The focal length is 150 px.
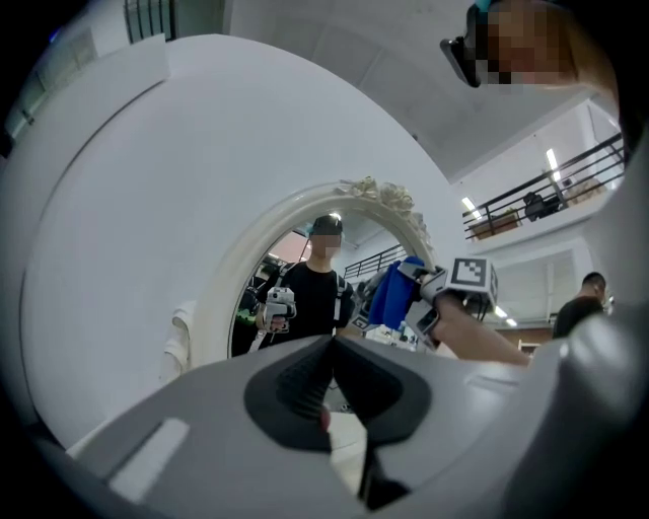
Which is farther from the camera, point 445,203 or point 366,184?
point 445,203

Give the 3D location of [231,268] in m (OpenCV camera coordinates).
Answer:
(-0.141, 0.009, 0.205)

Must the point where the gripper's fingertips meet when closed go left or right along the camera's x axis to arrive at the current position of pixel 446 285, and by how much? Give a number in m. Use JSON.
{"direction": "right", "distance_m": 0.172}

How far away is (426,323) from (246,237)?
1.051ft

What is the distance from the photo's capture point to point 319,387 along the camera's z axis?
0.300ft

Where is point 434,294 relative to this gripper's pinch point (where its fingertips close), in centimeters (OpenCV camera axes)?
(15.6, -0.3, 9.5)

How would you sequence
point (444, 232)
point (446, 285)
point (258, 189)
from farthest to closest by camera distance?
point (444, 232)
point (258, 189)
point (446, 285)

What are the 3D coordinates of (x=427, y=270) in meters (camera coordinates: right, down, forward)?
(0.185, 0.016, 0.254)

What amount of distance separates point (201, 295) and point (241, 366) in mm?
199

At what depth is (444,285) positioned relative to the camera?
199mm

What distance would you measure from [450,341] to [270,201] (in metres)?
0.384

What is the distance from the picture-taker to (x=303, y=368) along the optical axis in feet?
0.247

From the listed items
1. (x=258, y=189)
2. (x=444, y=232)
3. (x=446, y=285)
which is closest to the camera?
(x=446, y=285)

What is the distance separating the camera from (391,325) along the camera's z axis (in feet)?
0.901

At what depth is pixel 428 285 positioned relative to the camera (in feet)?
0.743

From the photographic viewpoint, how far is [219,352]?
18.6 centimetres

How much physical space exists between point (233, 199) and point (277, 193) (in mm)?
82

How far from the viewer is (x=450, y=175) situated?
2.788 metres

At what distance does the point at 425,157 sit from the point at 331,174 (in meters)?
0.667

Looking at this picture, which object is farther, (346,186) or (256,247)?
(346,186)

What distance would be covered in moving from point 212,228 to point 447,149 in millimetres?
4559

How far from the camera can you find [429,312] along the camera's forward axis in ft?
0.707

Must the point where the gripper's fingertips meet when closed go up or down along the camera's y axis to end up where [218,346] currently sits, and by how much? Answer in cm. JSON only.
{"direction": "down", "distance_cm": 7.5}

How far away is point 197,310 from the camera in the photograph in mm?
181

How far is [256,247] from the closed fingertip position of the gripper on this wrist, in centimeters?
18.0

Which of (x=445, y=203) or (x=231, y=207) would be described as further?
(x=445, y=203)

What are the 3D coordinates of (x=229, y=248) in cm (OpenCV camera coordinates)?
(-15.0, -2.0, 21.2)
